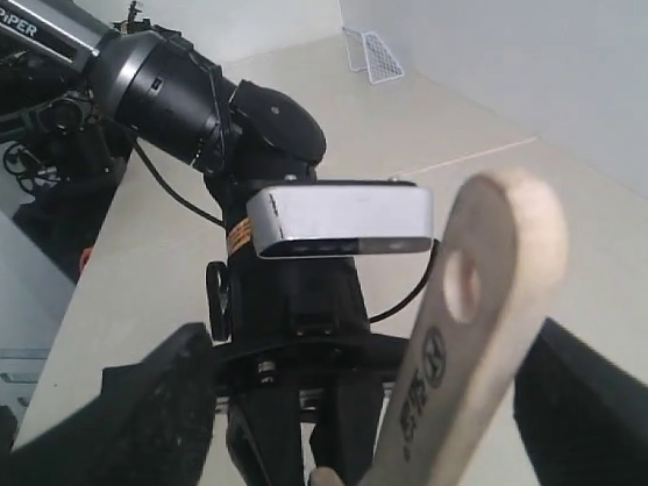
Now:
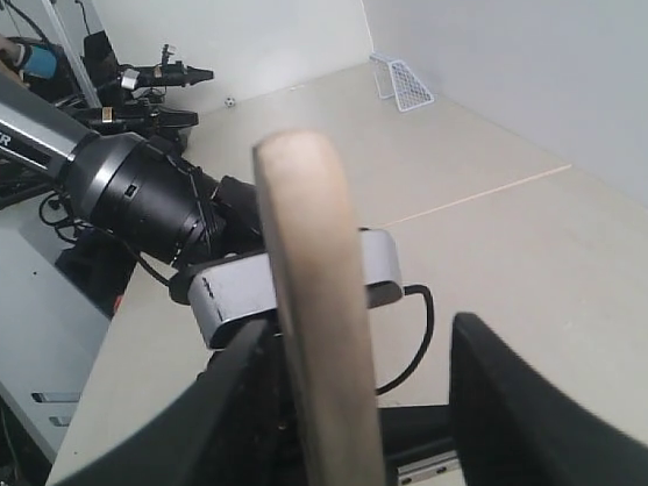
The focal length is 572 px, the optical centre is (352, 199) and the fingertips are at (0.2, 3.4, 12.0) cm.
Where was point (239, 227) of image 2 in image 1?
[254, 137]
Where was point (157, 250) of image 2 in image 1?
[179, 149]
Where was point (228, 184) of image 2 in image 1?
[245, 88]
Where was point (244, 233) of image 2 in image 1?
[259, 143]
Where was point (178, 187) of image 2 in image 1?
[200, 85]
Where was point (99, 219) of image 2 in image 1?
[125, 111]
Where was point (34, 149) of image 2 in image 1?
[61, 41]
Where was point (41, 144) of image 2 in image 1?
[68, 37]
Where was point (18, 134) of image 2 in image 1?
[45, 25]
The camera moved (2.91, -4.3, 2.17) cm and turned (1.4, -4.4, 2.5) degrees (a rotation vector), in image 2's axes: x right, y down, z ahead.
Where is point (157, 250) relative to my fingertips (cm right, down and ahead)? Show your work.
In image 1: (179, 149)
Lens distortion: small
Without the rotation = (179, 149) rotated by (-1.4, 4.4, -2.5) degrees = (225, 170)
Parallax in y = 170 - 250 = -80 px
Pixels from centre = 170 - 199 = -29 px
Depth = (focal length * move down - pixels from centre * move ahead) / parallax = (572 * (-4.3) - (-29) * 2.17) / (-80) = (-2459.6 - (-62.93)) / (-80) = -2396.67 / (-80) = 30.0 cm
Right of the camera = (x - centre x) * depth / focal length = (157 - 352) * 30.0 / 572 = -10.2 cm
Down from the camera = (y - centre y) * depth / focal length = (250 - 199) * 30.0 / 572 = 2.7 cm
From the fingertips = (right, down, depth) - fingertips = (-10.2, 2.7, 30.0) - (0.2, 3.4, 12.0) = (-10.4, -0.7, 18.0) cm
Between the fingers? no
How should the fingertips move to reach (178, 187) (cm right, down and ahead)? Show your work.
In image 1: (200, 85)
Lens distortion: small
Without the rotation = (200, 85) rotated by (-1.4, 4.4, -2.5) degrees = (242, 107)
Parallax in y = 107 - 187 = -80 px
Pixels from centre = 107 - 199 = -92 px
Depth = (focal length * move down - pixels from centre * move ahead) / parallax = (572 * (-4.3) - (-92) * 2.17) / (-80) = (-2459.6 - (-199.64)) / (-80) = -2259.96 / (-80) = 28.2 cm
Right of the camera = (x - centre x) * depth / focal length = (178 - 352) * 28.2 / 572 = -8.6 cm
Down from the camera = (y - centre y) * depth / focal length = (187 - 199) * 28.2 / 572 = -0.6 cm
From the fingertips = (right, down, depth) - fingertips = (-8.6, -0.6, 28.2) - (0.2, 3.4, 12.0) = (-8.8, -4.0, 16.2) cm
Between the fingers? no
